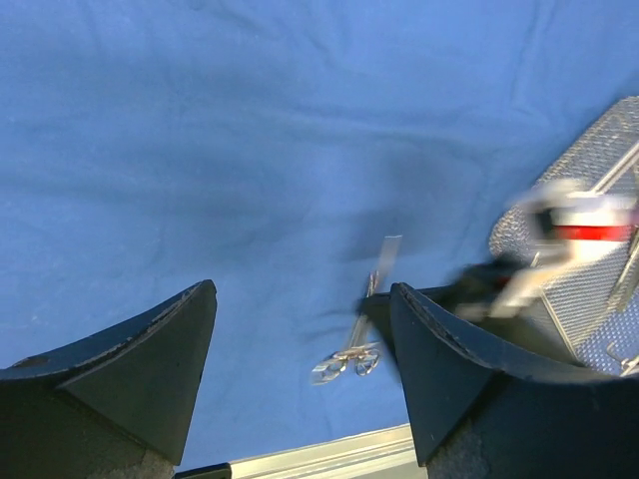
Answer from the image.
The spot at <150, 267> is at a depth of 12.0 inches.
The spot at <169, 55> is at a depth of 10.1 inches.
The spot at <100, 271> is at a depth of 11.5 inches.
